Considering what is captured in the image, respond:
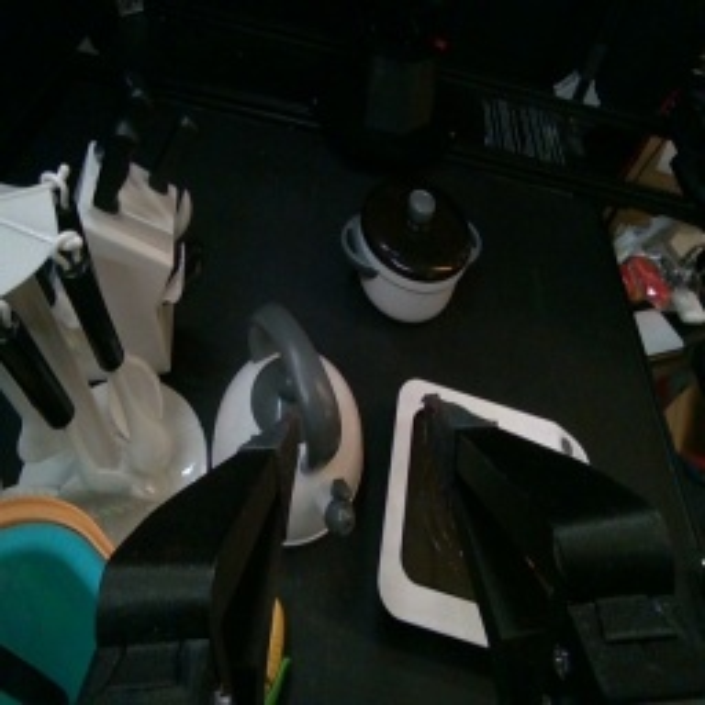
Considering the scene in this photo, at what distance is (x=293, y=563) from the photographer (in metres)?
0.35

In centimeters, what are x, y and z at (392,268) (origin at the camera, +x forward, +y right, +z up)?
(43.3, 3.9, 6.5)

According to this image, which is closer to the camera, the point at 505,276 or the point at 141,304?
the point at 141,304

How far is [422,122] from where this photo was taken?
61.9cm

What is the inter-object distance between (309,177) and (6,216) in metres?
0.42

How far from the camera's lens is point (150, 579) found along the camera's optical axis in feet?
0.23

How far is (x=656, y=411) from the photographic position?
487mm

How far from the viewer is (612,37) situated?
2.555ft

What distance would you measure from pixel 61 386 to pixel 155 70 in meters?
0.55

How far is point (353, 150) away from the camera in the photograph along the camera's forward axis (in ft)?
1.95

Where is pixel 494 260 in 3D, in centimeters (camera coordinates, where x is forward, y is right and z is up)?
(56.3, 18.3, 9.3)

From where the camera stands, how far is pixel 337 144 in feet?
2.01

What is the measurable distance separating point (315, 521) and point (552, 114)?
756mm

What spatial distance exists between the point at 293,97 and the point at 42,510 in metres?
0.58

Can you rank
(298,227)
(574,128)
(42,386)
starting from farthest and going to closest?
1. (574,128)
2. (298,227)
3. (42,386)

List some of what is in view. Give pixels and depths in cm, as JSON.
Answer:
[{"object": "holder", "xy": [97, 307], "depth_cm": 22.1}]

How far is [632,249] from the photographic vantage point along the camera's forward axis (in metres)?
0.91

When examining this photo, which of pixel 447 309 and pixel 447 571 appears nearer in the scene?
pixel 447 571
